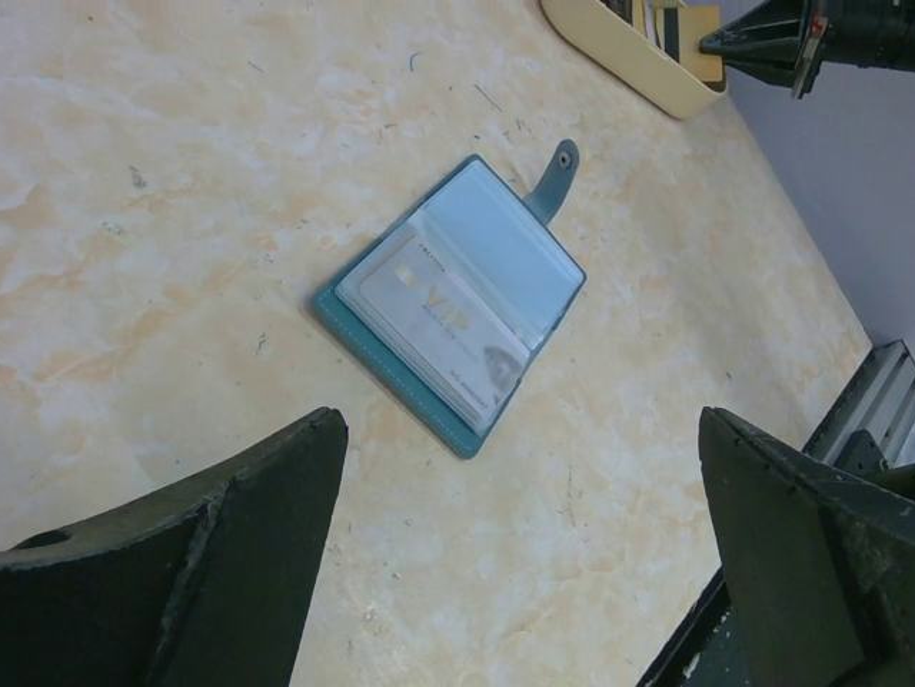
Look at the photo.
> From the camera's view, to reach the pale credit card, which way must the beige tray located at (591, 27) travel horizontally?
left
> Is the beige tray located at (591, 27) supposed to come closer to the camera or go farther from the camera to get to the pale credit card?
closer
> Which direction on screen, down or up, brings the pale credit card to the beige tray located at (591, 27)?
up
